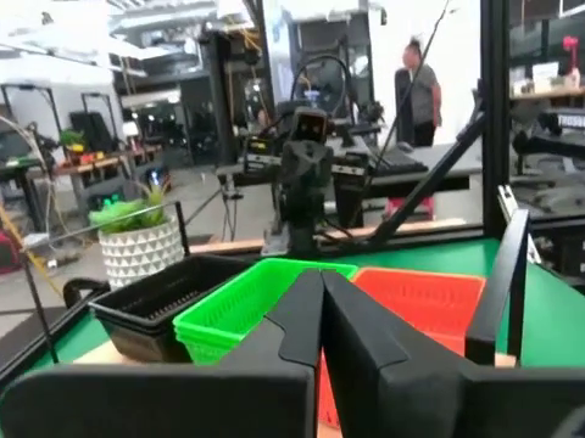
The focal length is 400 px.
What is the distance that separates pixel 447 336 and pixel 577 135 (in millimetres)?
1067

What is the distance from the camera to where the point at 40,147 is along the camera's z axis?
428.9cm

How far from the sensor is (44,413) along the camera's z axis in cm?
3.6

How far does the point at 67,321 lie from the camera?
0.611 m

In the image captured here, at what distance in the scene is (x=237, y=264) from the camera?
48.6 centimetres

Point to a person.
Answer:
(418,89)

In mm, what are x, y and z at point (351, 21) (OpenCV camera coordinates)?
(642, -2161, 4329)

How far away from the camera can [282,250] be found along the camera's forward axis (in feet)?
2.610

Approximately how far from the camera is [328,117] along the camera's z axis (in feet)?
1.947

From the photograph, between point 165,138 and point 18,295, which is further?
point 165,138

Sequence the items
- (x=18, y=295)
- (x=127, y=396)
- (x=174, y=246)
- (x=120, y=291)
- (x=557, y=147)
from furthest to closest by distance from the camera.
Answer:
(x=18, y=295) → (x=557, y=147) → (x=174, y=246) → (x=120, y=291) → (x=127, y=396)

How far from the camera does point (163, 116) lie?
5012 mm

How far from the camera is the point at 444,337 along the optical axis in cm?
36.5

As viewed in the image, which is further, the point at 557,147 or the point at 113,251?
the point at 557,147

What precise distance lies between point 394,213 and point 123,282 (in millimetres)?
525

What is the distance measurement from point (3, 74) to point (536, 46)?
6.008 metres

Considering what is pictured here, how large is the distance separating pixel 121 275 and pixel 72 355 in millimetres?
162

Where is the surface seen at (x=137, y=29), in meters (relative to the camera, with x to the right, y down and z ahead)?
(-1.920, -2.339, 4.805)
